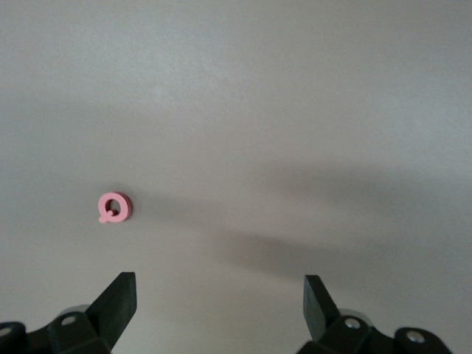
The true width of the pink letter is 35 mm.
